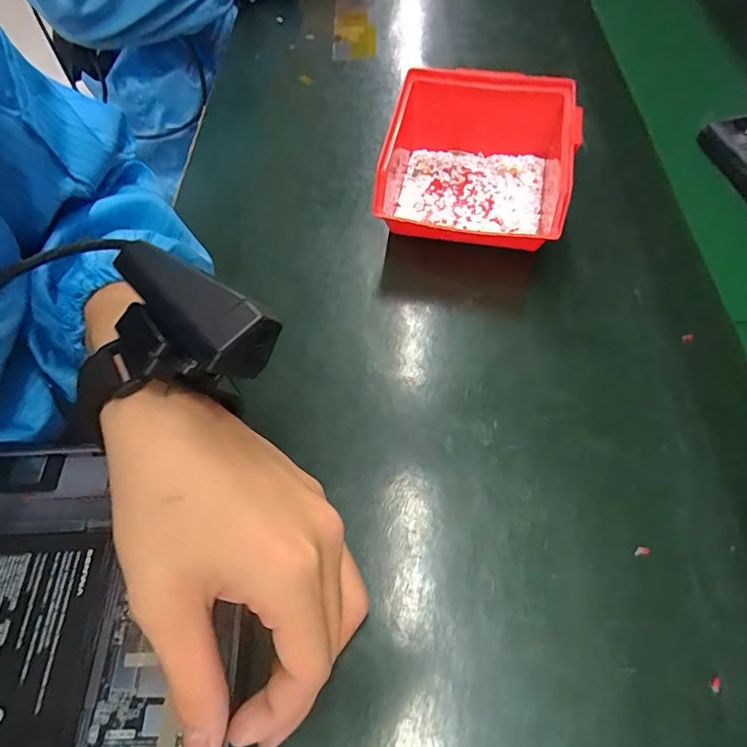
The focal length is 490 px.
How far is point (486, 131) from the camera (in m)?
0.32
